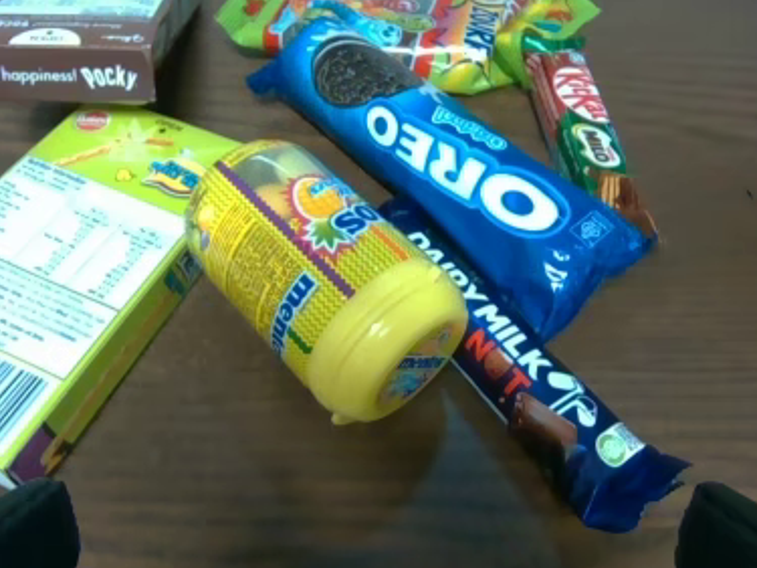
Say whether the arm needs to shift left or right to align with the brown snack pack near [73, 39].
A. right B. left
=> B. left
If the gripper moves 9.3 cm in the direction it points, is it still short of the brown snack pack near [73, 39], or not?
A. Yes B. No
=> A. Yes
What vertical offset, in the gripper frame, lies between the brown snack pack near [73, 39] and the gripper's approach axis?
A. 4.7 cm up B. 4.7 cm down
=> A. 4.7 cm up
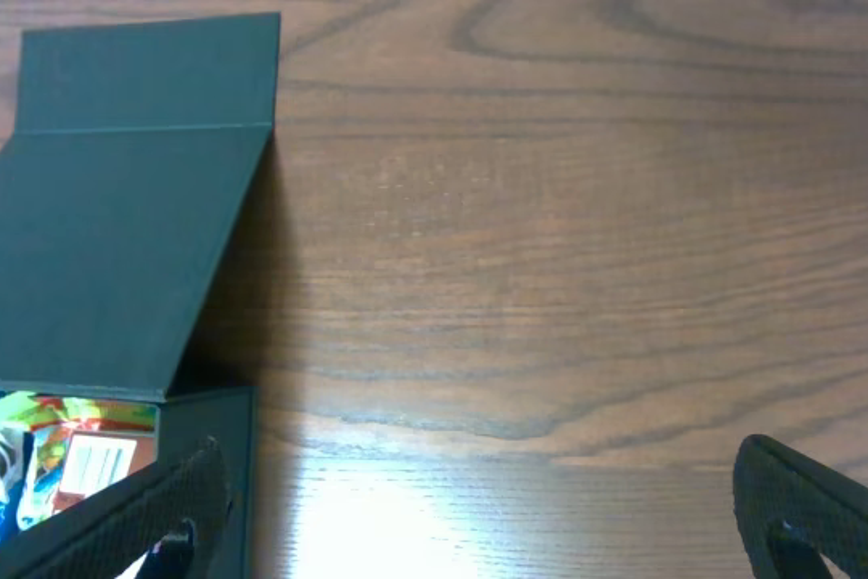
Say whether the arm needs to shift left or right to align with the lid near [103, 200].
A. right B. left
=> B. left
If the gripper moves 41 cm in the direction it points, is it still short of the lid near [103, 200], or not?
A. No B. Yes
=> A. No
